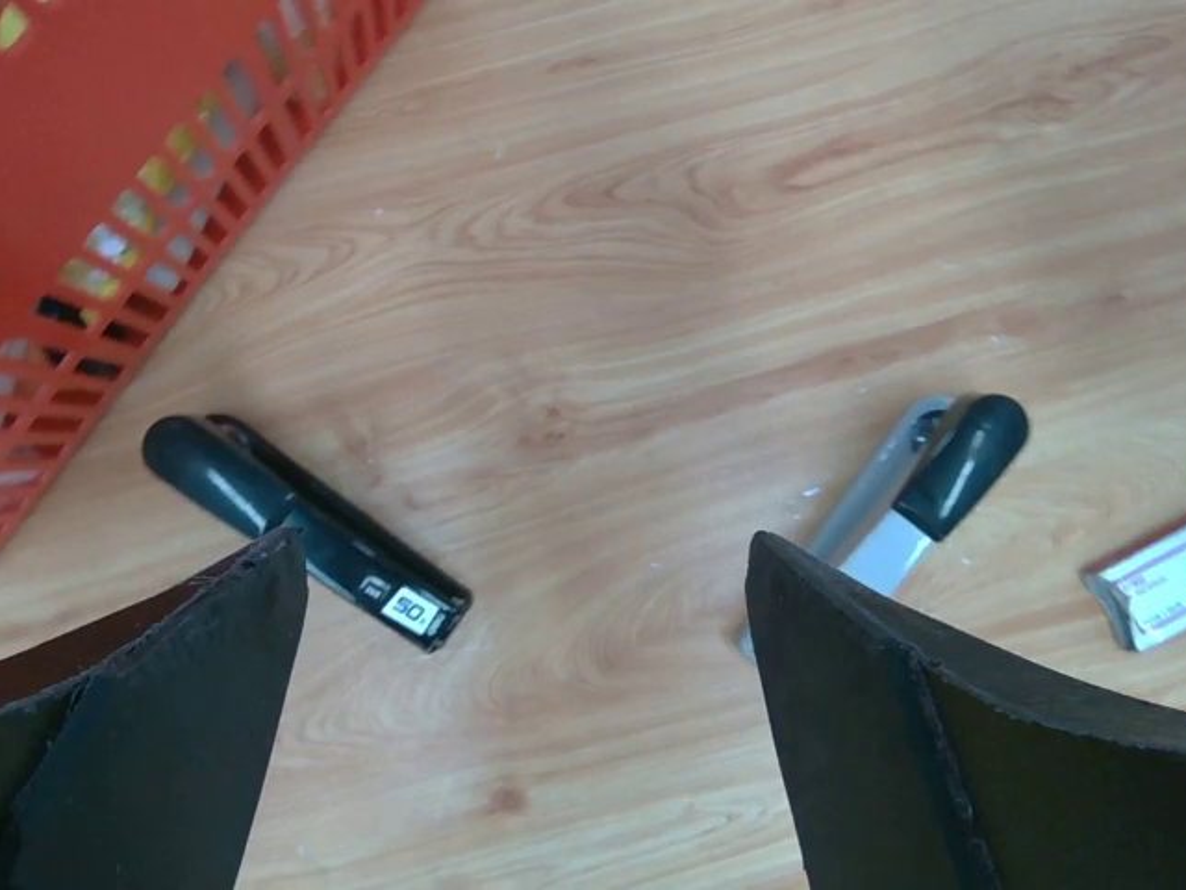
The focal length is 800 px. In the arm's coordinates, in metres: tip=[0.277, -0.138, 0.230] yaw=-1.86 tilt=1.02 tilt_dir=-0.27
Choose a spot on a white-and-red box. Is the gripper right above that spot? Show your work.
White-and-red box: at (1162, 584)
Spot straight below the gripper: (532, 550)
Offset right in the image ≈ 0.285 m
Offset up in the image ≈ -0.011 m
Image right, in the arm's axes = (cos(yaw), sin(yaw)) = (cos(-1.86), sin(-1.86)) = (-0.285, -0.958)
Image up, in the arm's axes = (-sin(yaw), cos(yaw)) = (0.958, -0.285)
Move = offset right · image right + offset up · image up = 0.285 · (-0.285, -0.958) + (-0.011) · (0.958, -0.285) = (-0.092, -0.270) m
Goal = tip + move = (0.277, -0.138) + (-0.092, -0.270) = (0.185, -0.408) m
Length of the move = √((-0.092)² + (-0.270)²) = 0.285 m
Lined up (within 0.02 m)? 0.285 ≥ 0.02, so no
